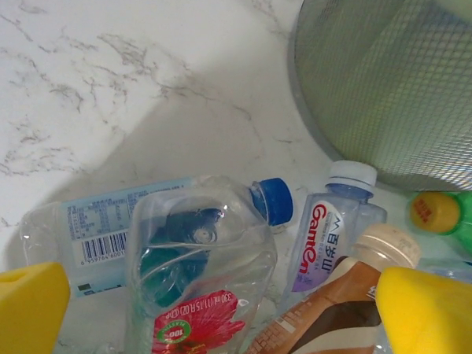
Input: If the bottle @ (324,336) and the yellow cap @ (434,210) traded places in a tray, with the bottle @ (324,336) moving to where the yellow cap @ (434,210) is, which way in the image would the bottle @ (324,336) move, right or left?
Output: right
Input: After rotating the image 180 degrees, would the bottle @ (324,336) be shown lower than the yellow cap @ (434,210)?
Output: no
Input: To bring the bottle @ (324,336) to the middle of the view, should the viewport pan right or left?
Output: right
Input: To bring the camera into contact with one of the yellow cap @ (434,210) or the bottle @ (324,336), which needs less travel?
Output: the bottle
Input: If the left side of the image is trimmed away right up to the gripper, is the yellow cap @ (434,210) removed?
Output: no
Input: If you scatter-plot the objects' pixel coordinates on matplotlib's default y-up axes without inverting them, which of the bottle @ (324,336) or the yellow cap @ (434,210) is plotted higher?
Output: the bottle
